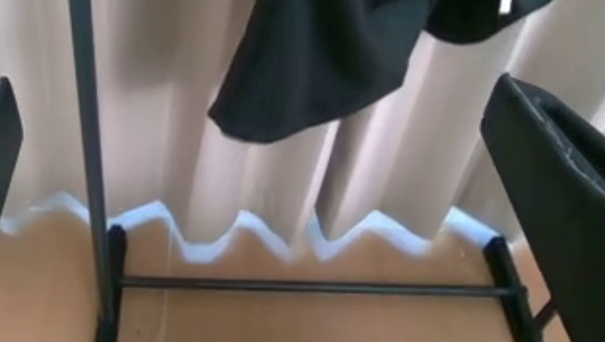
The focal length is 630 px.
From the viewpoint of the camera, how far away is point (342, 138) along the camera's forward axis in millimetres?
1070

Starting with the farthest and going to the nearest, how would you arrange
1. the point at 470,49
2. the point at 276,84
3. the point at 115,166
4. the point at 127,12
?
1. the point at 115,166
2. the point at 470,49
3. the point at 127,12
4. the point at 276,84

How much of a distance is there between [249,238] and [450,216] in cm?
43.1

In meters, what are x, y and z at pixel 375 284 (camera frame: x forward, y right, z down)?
(1.281, 0.134, 0.216)

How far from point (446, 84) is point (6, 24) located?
697mm

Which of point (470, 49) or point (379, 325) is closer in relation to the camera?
point (470, 49)

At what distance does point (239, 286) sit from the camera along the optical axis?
122.5 centimetres

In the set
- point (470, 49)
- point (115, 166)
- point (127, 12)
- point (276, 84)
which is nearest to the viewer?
point (276, 84)

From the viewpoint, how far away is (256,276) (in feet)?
4.12

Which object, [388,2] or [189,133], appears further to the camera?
[189,133]

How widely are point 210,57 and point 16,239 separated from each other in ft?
2.00

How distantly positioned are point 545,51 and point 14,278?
101.8 cm

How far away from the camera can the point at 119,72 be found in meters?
0.97

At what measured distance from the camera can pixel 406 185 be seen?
1257 mm

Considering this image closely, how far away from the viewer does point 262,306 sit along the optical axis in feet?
3.99

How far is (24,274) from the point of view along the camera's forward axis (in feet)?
3.84

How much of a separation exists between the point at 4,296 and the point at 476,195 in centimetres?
93.9

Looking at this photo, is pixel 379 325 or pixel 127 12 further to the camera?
pixel 379 325

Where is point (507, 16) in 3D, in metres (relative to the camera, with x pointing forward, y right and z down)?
(0.743, 0.226, -0.175)

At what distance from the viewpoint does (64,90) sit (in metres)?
1.01

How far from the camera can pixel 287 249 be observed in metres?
1.31

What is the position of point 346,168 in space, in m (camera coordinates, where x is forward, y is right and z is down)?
(1.116, 0.070, -0.007)

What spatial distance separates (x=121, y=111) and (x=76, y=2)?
0.45m
